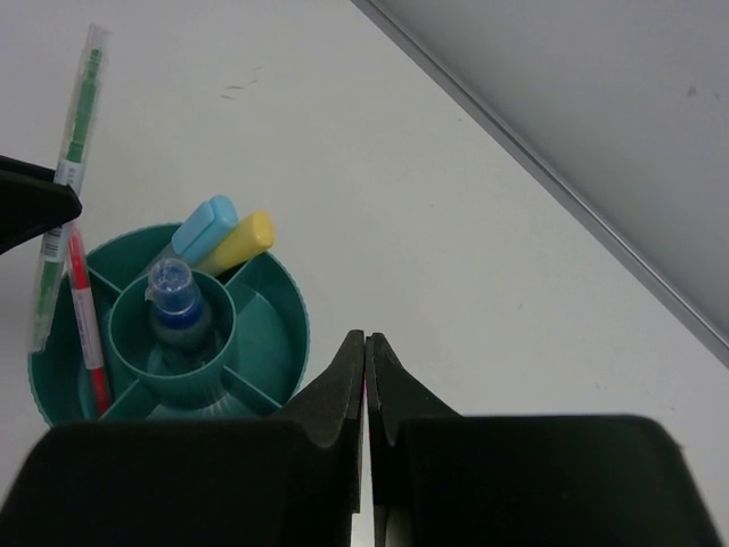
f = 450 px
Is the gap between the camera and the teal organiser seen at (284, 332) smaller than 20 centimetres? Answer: No
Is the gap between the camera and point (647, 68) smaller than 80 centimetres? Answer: Yes
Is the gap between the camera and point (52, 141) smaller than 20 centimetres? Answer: No
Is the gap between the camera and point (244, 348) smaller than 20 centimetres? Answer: No
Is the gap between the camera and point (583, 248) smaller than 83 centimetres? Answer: Yes
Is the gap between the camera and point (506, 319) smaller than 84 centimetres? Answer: Yes
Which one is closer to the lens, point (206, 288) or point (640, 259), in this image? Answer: Point (206, 288)
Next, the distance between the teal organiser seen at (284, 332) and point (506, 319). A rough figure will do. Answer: Approximately 21 centimetres
